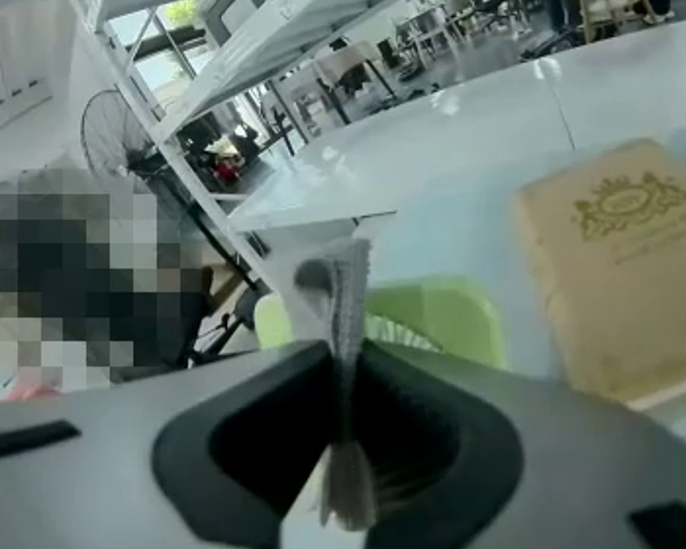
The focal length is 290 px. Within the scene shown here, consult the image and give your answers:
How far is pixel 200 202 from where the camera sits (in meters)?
0.89

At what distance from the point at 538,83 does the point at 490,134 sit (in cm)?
25.4

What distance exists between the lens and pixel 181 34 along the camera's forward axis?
11.081ft

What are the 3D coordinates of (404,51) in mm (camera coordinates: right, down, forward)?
(907, -3090, 3321)

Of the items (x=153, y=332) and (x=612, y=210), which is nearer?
(x=612, y=210)

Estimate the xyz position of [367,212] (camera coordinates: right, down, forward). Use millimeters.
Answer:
(49, -120, 570)

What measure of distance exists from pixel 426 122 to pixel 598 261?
65.7 centimetres

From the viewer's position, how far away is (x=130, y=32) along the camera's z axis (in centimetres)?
265.9

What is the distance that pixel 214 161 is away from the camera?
3.69 m

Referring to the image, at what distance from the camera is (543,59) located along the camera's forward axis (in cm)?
59.1

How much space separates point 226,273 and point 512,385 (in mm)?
2223

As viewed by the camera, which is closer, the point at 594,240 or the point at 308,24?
the point at 594,240

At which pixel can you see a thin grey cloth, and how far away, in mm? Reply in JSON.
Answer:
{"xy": [343, 281], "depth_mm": 104}

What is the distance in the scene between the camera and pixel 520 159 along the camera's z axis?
0.37 meters

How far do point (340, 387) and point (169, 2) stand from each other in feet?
4.19

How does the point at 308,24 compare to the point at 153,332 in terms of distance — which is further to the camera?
the point at 153,332

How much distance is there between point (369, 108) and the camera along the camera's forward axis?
7.495 feet

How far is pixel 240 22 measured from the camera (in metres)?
0.52
